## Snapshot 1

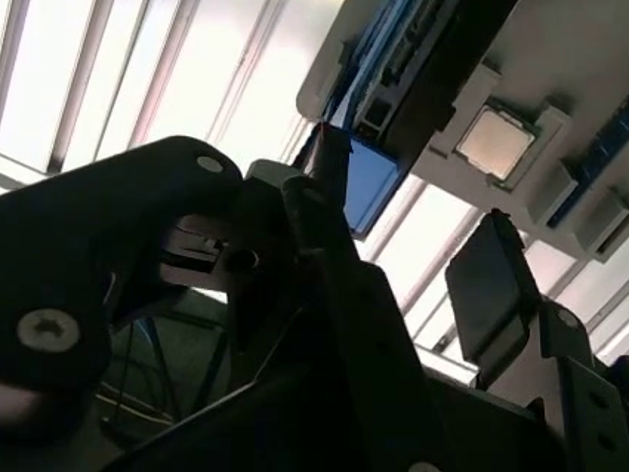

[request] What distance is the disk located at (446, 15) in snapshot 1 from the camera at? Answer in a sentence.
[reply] That's 16 centimetres.
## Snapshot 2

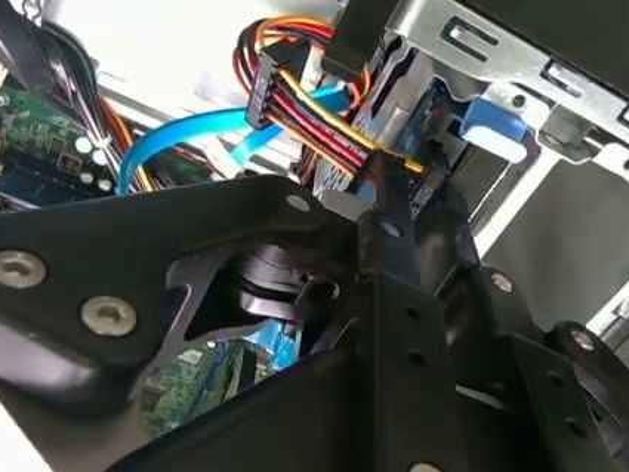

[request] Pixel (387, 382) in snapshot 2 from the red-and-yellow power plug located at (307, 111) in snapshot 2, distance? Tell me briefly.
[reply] About 10 centimetres apart.
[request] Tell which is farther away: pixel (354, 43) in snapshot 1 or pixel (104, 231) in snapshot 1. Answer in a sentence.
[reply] That's pixel (354, 43) in snapshot 1.
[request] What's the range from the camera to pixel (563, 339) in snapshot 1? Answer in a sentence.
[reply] The depth is 11 centimetres.
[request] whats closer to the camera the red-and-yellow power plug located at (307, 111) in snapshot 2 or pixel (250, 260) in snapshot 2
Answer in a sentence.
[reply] Pixel (250, 260) in snapshot 2 is closest.
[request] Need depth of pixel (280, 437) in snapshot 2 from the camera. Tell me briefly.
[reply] Looks like 7 centimetres.
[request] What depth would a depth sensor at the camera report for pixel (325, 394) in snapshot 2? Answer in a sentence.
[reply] The depth is 8 centimetres.
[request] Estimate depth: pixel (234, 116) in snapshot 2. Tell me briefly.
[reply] Depth: 18 centimetres.
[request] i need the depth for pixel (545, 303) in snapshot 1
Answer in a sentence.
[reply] I'd estimate 12 centimetres.
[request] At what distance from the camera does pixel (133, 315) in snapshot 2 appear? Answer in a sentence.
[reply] It's roughly 7 centimetres from the lens.
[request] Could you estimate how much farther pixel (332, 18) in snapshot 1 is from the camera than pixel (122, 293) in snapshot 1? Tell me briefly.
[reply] Approximately 22 centimetres.
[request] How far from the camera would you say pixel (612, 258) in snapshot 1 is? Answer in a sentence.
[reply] It's about 36 centimetres away.
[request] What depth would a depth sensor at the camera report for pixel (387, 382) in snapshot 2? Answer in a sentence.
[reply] I'd estimate 7 centimetres.
